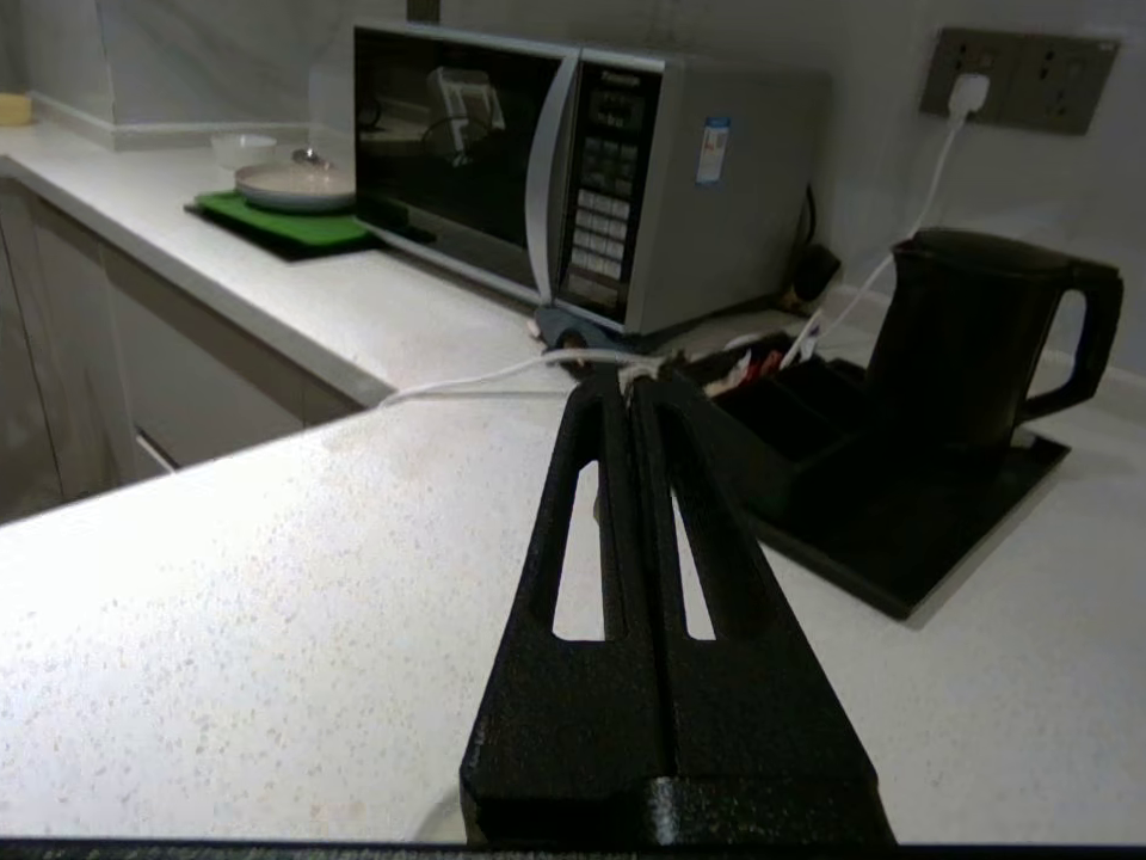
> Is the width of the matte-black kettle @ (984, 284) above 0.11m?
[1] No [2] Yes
2
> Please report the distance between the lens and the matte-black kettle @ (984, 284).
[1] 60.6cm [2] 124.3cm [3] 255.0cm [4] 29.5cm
1
